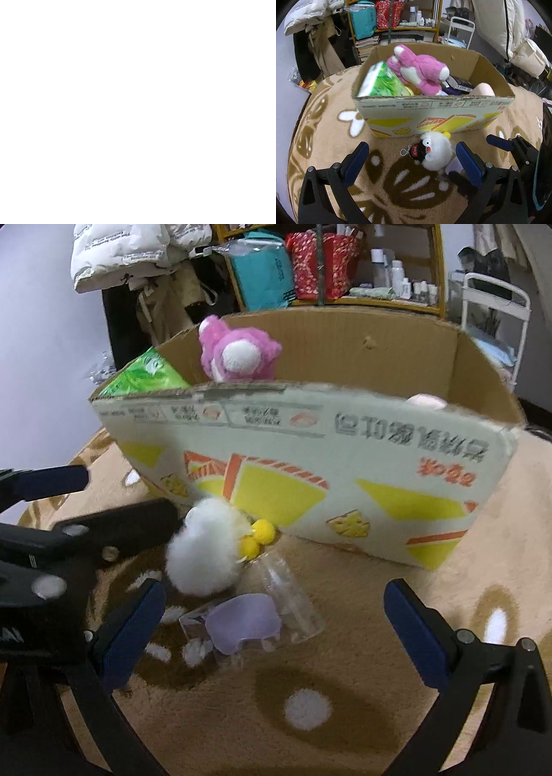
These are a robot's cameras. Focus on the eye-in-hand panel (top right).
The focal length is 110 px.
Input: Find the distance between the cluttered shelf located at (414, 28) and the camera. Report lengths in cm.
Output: Looks like 63.0 cm.
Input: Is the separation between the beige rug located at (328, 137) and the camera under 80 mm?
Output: nope
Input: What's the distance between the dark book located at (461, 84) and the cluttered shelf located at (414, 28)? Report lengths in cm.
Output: My estimate is 71.7 cm.
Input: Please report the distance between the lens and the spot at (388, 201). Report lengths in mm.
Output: The depth is 127 mm.
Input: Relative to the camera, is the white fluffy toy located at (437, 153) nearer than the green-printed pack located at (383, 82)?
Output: nope
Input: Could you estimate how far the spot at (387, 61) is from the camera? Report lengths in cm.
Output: It's roughly 17.2 cm from the lens.
